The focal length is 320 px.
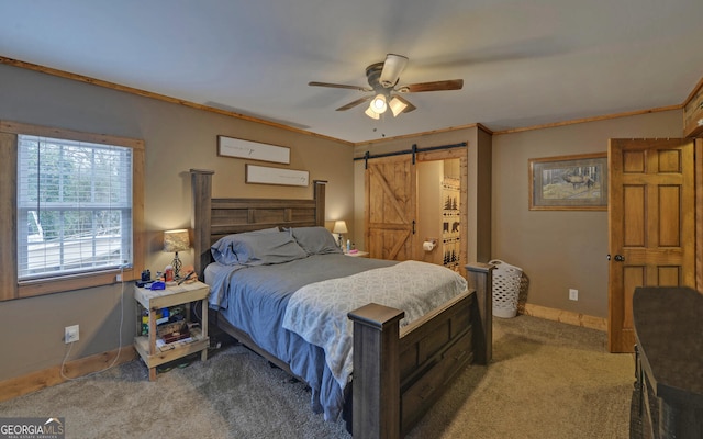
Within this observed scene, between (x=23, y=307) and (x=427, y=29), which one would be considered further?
(x=23, y=307)

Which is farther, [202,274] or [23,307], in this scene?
[202,274]

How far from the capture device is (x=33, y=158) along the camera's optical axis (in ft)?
8.09

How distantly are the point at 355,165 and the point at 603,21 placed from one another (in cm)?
386

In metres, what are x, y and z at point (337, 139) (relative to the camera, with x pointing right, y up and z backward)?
(-0.22, 1.28, -5.07)

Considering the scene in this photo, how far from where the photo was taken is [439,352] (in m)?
2.28

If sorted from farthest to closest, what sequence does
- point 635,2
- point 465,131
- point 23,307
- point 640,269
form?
point 465,131
point 640,269
point 23,307
point 635,2

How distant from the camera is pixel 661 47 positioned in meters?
2.12

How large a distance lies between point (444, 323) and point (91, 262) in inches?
118

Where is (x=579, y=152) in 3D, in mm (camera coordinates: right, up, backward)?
(2761, 818, -3824)

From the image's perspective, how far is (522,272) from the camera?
4.24 m

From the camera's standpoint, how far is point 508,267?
4.12m

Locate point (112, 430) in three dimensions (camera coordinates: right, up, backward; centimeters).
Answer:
(-151, -134, -200)

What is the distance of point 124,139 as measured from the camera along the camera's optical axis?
2.87 m

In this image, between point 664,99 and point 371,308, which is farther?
point 664,99

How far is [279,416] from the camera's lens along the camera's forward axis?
2.13 metres

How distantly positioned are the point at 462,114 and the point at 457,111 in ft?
0.53

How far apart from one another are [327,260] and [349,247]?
149cm

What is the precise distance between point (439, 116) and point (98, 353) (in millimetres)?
4195

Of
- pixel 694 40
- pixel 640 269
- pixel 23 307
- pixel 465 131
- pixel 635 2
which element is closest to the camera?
pixel 635 2

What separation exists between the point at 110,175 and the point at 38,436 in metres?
1.97

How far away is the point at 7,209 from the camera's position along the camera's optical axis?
2.33 meters

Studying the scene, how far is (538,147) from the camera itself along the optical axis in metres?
4.10
